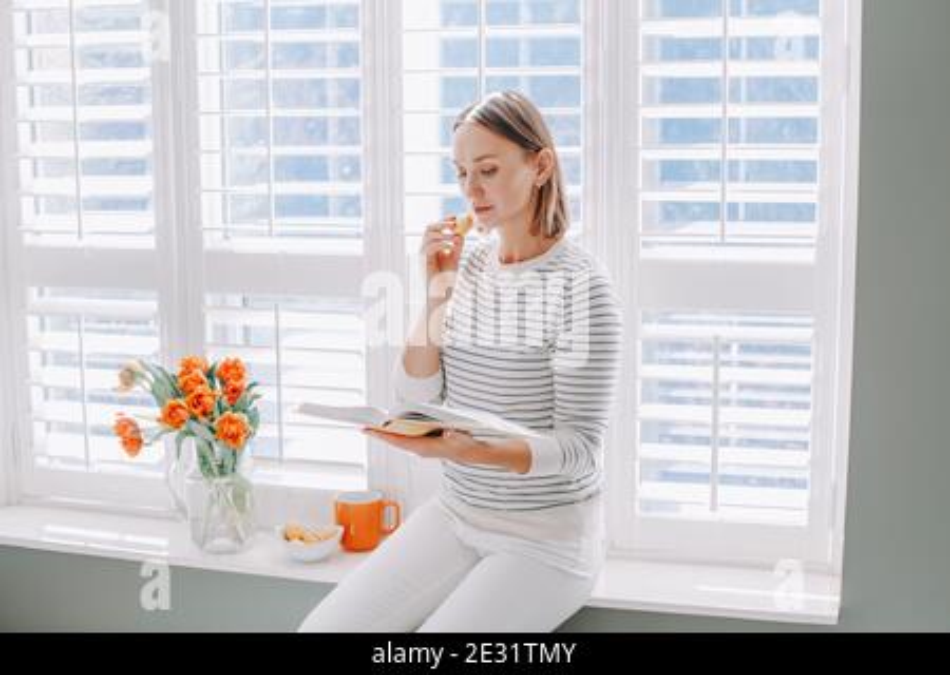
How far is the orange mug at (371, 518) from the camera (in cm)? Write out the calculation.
Edges: (334, 519), (401, 519)
Real size: about 13.1 cm
Size in the image = 401 - 334 = 67 px
Focal length: about 1300 px
Distance = focal length * real size / size in the image = 1300 * 13.1 / 67 = 254.2 cm
